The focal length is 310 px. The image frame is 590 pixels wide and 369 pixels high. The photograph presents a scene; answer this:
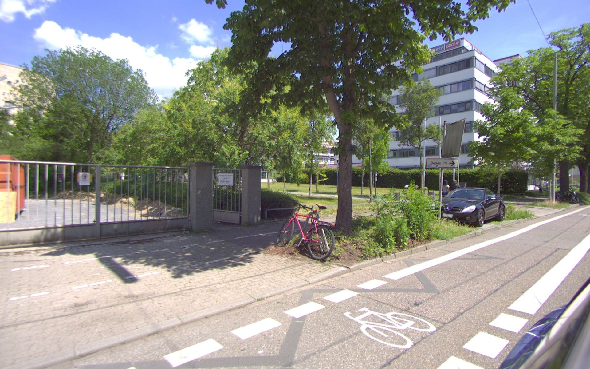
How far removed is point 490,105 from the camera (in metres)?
14.7

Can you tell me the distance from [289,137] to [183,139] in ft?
17.6

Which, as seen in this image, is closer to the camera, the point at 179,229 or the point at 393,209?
the point at 393,209

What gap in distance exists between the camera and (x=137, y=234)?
818 cm

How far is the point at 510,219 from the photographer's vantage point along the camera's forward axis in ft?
39.7

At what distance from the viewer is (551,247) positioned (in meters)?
7.14

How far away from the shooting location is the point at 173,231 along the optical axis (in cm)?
878

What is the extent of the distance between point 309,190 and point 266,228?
15246 mm

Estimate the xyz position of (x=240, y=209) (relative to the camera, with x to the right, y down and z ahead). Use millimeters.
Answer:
(-1703, 924, 10191)

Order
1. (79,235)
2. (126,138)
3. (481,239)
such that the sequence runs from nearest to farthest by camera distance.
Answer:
(79,235) → (481,239) → (126,138)

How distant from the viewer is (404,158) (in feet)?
174

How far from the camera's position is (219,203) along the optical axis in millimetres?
11958

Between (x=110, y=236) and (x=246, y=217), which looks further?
(x=246, y=217)

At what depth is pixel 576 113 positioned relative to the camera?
24.1m

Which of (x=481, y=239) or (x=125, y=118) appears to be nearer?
(x=481, y=239)

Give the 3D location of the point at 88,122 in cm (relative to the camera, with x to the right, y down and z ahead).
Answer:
(-2078, -573, 3135)

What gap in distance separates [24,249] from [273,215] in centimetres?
692

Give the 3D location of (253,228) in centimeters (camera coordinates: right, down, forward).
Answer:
(-113, 138, 931)

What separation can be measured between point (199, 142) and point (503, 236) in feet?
38.0

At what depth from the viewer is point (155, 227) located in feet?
27.4

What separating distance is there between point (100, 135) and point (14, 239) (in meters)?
27.7

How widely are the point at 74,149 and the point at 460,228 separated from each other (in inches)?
1687

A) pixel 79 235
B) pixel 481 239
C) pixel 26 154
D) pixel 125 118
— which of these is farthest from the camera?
pixel 26 154
